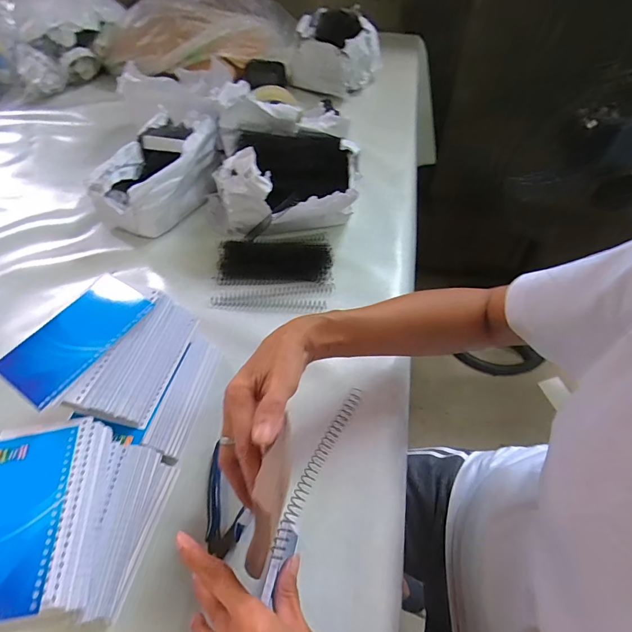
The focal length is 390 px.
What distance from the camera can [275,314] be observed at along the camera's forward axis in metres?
0.520

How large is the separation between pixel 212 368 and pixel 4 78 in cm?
94.3

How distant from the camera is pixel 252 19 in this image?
2.878ft

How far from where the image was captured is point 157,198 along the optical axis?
55.5 centimetres

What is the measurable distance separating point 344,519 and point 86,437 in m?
0.245

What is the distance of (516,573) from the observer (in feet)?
1.163

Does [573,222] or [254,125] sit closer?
[254,125]

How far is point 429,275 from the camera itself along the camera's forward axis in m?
1.772

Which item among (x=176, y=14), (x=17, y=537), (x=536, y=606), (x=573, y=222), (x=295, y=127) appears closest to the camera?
(x=17, y=537)

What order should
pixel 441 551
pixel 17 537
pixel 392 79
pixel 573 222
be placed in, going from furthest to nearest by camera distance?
pixel 573 222, pixel 392 79, pixel 441 551, pixel 17 537

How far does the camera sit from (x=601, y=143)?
0.856 meters

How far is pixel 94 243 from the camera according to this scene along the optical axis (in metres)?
0.611

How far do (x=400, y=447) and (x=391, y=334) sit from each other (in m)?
0.127

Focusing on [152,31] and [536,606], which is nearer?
[536,606]

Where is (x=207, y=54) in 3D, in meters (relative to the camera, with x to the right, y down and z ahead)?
(-0.229, -0.552, 0.824)

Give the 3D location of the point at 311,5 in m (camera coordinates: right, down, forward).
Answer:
(-0.013, -0.957, 1.207)

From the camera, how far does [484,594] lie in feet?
1.278

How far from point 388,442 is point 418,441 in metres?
0.999

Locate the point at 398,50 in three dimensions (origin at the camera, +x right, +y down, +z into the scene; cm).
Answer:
(21.2, -68.3, 100.5)

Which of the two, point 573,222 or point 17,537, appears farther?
point 573,222

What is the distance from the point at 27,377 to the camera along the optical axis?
0.342m

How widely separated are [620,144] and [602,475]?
828 millimetres

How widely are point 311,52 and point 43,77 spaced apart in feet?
1.898
